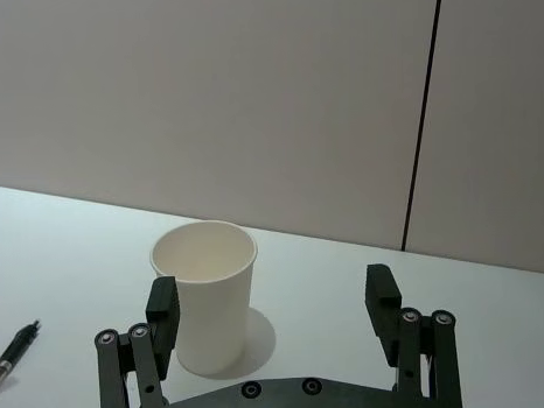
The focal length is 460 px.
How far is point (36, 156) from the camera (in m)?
0.678
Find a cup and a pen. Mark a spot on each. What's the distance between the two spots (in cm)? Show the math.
Cup: pixel (203, 295), depth ≈ 34.8 cm
Pen: pixel (1, 372), depth ≈ 40.0 cm
Offset in the image plane ≈ 20.3 cm
Depth offset = 40.0 - 34.8 = 5.2 cm
Distance = sqrt(offset in the image plane^2 + depth offset^2) = sqrt(20.3^2 + 5.2^2) = 21.0 cm
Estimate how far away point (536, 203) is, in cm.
48.6
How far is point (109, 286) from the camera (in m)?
0.501
